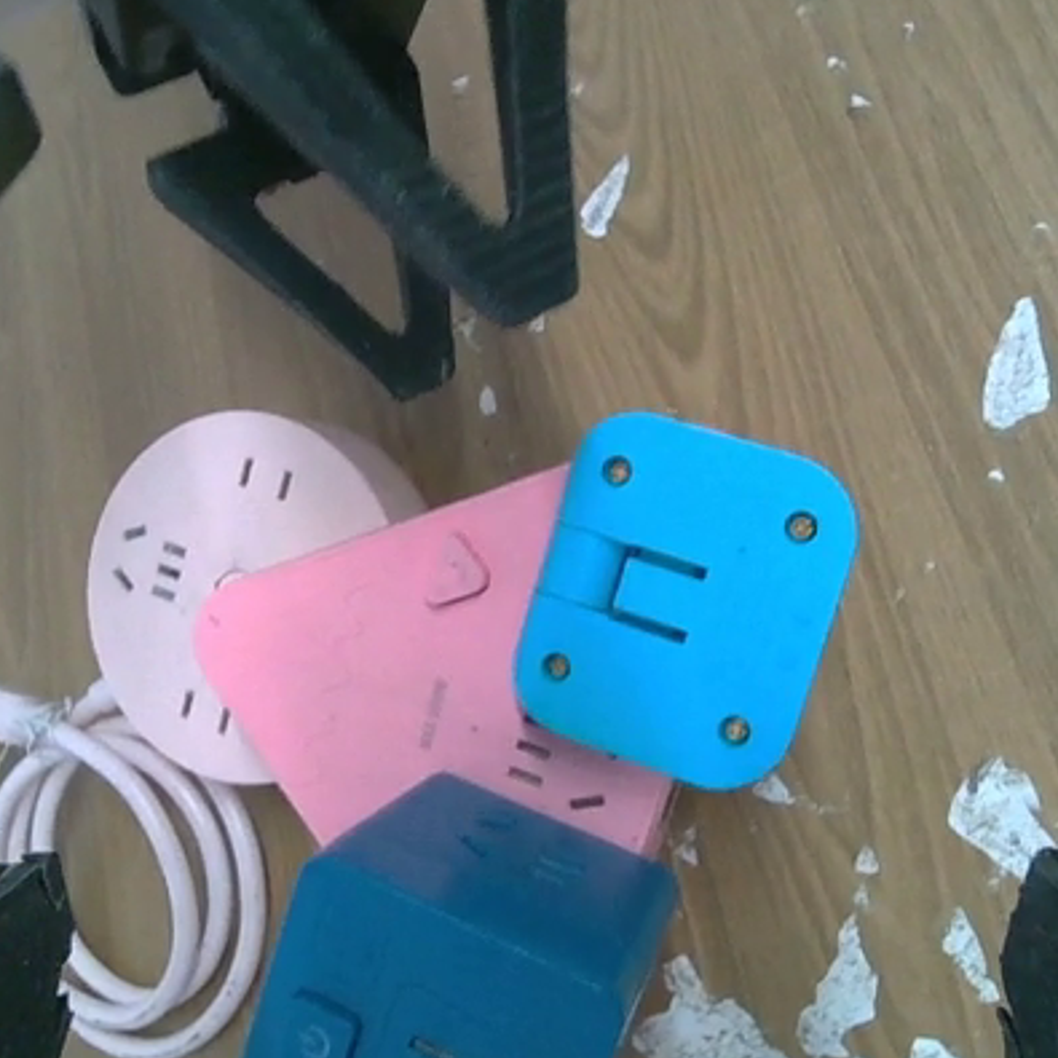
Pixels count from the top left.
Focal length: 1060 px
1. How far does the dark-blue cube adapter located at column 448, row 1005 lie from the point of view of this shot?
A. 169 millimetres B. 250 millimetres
A
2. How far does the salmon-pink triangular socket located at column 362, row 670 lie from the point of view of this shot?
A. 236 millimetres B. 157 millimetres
A
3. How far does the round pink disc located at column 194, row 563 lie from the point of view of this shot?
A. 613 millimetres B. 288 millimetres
B
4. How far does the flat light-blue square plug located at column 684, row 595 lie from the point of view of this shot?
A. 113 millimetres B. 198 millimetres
B
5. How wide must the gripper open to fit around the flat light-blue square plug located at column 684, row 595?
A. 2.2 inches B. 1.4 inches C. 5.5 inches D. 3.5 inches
A
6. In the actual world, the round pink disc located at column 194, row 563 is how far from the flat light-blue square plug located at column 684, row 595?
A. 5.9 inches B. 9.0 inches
A
